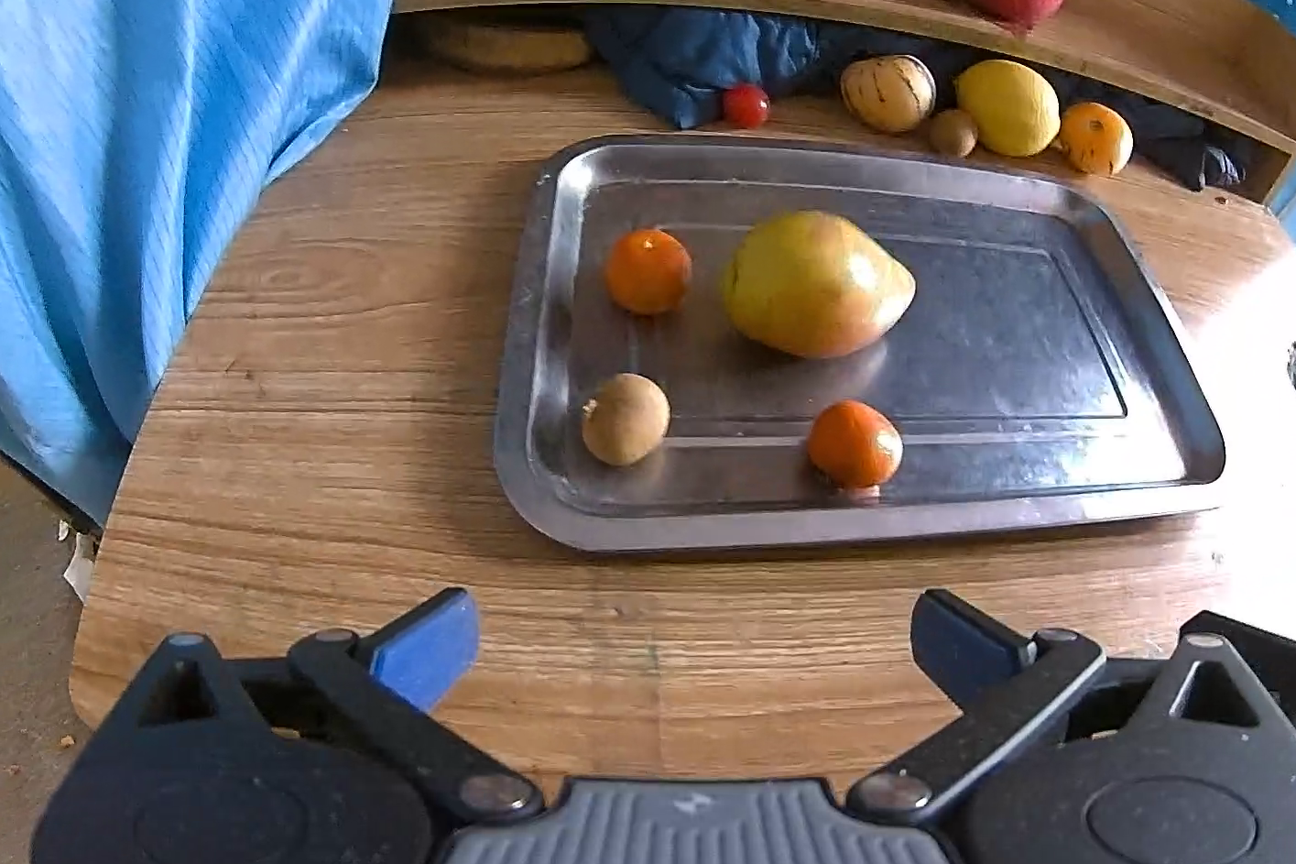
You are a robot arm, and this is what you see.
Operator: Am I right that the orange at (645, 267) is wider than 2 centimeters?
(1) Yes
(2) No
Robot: (1) Yes
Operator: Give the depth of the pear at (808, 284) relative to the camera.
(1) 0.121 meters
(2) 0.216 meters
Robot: (2) 0.216 meters
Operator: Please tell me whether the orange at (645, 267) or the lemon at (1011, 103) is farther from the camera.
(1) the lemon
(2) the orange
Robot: (1) the lemon
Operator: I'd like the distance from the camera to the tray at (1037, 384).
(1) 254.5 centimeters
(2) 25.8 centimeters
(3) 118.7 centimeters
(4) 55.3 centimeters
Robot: (2) 25.8 centimeters
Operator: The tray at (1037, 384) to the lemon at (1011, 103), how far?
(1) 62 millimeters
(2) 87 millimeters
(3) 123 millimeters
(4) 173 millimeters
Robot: (4) 173 millimeters
